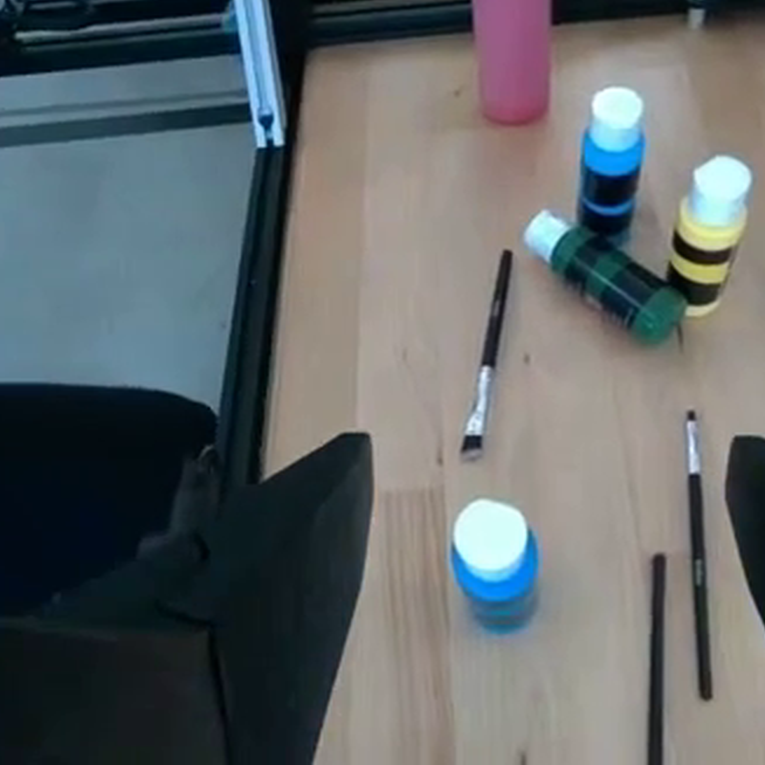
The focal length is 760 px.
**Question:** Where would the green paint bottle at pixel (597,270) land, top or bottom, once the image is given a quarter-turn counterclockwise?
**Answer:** Top.

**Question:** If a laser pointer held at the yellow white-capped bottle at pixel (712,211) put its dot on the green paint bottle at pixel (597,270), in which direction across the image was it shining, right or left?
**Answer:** Left.

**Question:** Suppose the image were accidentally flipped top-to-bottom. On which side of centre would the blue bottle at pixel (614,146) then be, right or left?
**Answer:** Right.

